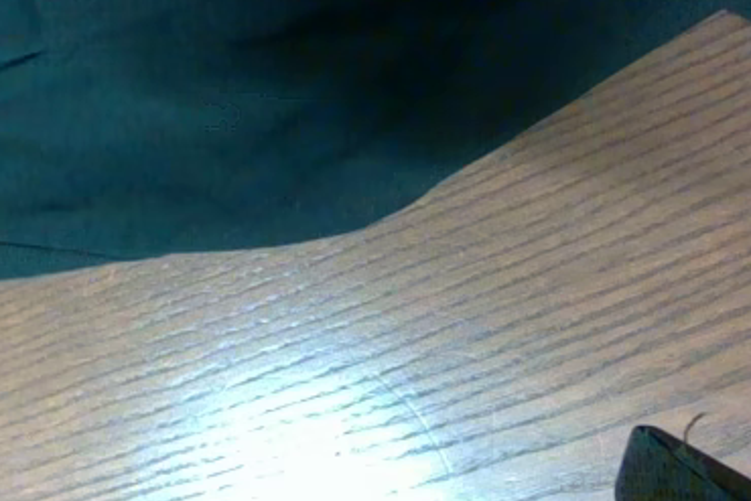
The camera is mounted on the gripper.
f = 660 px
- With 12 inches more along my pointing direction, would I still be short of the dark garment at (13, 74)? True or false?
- False.
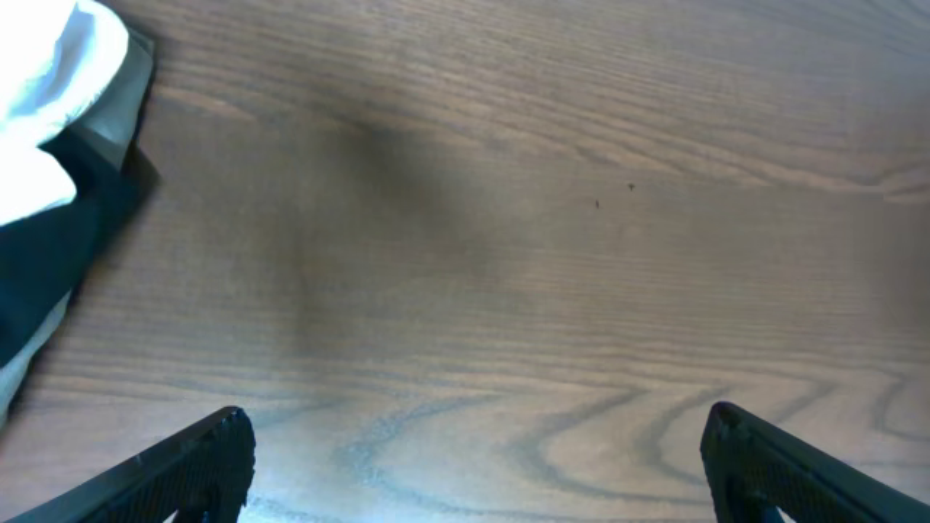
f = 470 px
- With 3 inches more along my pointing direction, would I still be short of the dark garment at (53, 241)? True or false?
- True.
